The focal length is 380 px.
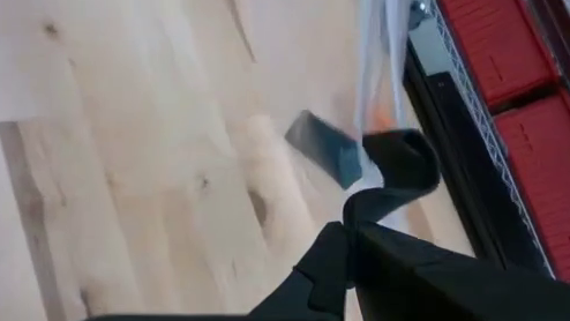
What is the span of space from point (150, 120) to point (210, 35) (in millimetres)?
94

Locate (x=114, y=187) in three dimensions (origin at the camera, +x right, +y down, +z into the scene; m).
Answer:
(-0.102, 0.017, 0.231)

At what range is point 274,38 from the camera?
13.34 inches

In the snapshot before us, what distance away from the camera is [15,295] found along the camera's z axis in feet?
0.627

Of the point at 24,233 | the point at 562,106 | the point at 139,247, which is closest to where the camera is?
the point at 24,233

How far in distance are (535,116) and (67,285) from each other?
123.6 cm

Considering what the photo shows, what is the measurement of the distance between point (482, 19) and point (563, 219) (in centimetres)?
65.2

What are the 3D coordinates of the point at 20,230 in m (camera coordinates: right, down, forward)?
(-0.138, 0.037, 0.201)

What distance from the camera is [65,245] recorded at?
208 mm

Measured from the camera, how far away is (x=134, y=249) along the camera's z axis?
0.735 ft

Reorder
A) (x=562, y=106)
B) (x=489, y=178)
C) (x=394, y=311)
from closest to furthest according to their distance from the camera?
1. (x=394, y=311)
2. (x=489, y=178)
3. (x=562, y=106)

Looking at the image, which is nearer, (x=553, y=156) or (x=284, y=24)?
(x=284, y=24)

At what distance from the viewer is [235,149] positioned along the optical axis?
281 mm

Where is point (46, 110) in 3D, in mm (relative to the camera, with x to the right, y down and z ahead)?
(-139, -29, 228)

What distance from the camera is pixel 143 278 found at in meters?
0.221

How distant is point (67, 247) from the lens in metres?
0.209

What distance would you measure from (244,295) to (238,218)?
0.051 metres

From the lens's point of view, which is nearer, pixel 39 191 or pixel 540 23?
pixel 39 191

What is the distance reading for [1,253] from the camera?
19.4 centimetres

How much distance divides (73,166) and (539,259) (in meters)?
0.815

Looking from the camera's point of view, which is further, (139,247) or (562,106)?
(562,106)

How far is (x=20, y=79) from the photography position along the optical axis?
0.227 meters
